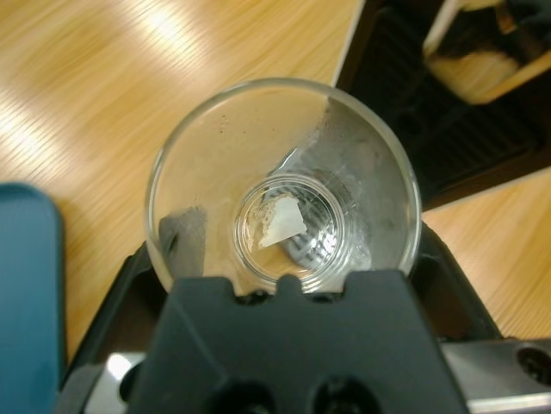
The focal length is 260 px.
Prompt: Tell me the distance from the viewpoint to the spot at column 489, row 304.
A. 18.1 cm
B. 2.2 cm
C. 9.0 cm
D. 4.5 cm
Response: A

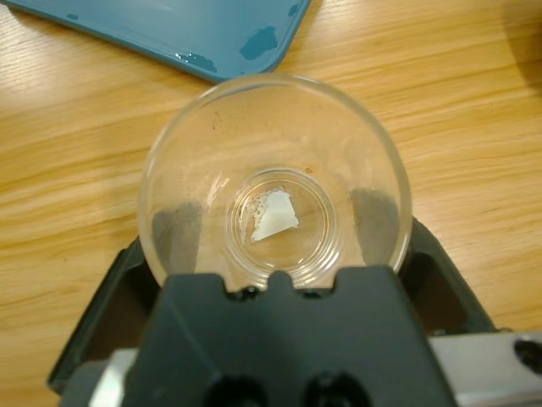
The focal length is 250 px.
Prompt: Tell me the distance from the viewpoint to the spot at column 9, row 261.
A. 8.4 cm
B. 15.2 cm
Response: B

